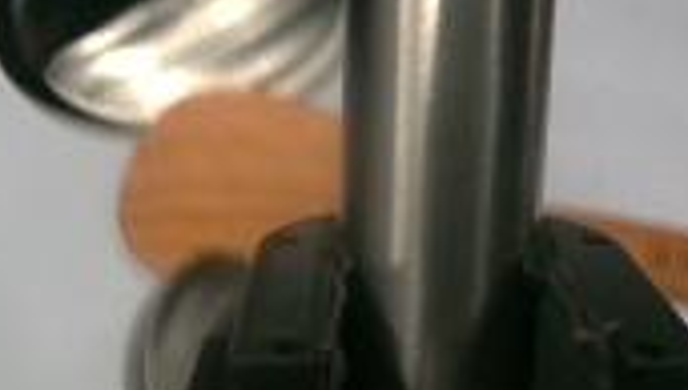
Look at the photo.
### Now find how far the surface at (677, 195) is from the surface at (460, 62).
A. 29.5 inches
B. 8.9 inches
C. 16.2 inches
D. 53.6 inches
B. 8.9 inches

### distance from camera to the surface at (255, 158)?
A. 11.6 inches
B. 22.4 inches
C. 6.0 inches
A. 11.6 inches

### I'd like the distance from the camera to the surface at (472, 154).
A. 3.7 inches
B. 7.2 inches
A. 3.7 inches

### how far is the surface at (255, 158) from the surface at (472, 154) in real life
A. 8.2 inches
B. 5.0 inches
A. 8.2 inches

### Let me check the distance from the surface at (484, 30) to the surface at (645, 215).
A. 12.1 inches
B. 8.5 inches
B. 8.5 inches

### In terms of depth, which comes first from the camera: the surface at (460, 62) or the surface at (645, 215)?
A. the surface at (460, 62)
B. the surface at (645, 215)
A. the surface at (460, 62)

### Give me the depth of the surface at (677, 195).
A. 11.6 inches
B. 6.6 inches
A. 11.6 inches

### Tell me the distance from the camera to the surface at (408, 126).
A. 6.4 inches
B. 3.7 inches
B. 3.7 inches

